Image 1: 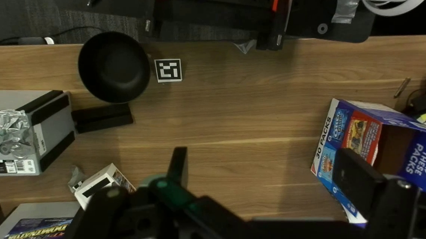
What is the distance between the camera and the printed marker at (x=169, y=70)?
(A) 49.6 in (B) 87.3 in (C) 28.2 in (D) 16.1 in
(C)
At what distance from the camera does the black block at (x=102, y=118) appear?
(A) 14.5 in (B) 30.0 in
(B)
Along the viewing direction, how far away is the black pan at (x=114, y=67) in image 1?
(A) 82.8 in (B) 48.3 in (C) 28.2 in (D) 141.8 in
(C)
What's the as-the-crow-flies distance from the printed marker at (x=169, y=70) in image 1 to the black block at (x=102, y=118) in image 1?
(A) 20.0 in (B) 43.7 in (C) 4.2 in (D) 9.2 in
(D)
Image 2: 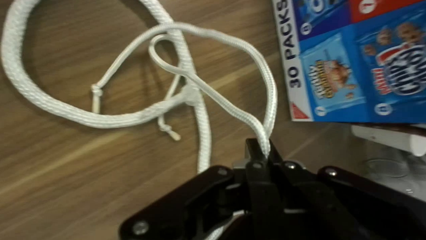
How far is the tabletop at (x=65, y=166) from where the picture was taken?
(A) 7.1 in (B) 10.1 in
(B)
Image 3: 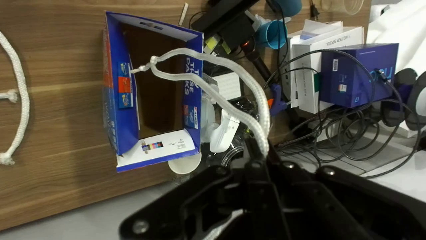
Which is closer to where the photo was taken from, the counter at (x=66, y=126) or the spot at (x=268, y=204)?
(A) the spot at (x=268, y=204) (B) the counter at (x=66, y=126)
(A)
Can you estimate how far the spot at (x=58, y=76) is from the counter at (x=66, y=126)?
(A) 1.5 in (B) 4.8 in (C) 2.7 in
(B)
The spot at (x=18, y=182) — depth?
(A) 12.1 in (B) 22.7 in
(B)
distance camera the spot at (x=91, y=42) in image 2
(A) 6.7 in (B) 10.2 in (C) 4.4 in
(B)
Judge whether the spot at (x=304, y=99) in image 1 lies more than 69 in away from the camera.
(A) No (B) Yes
(A)
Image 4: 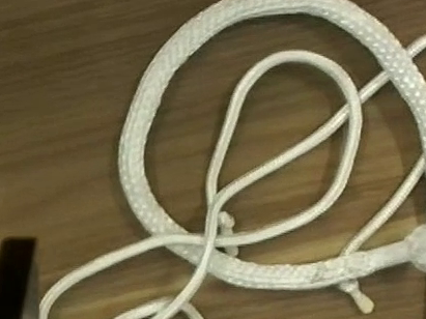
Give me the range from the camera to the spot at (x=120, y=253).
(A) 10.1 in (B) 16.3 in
(B)
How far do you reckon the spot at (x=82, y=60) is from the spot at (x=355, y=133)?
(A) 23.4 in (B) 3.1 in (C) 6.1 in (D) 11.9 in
(C)
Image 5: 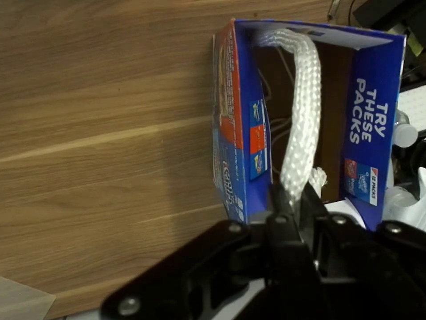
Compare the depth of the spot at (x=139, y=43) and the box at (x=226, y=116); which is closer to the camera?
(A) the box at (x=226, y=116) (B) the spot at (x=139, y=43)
(A)
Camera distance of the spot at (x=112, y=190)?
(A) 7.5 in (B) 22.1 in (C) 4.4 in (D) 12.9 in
(B)
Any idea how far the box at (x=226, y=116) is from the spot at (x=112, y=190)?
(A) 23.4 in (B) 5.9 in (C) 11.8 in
(C)
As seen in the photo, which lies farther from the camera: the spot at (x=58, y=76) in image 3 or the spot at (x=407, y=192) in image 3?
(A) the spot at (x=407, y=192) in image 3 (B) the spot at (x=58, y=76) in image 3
(A)
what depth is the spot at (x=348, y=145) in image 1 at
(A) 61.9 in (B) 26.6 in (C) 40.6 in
(B)
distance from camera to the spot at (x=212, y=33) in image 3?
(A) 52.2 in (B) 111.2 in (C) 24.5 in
(C)
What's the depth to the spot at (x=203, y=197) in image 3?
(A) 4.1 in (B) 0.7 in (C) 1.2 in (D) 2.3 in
(A)
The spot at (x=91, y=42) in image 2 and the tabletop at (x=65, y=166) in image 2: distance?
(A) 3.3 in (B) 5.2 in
(B)
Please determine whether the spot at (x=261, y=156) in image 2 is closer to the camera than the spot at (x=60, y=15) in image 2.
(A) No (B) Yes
(B)
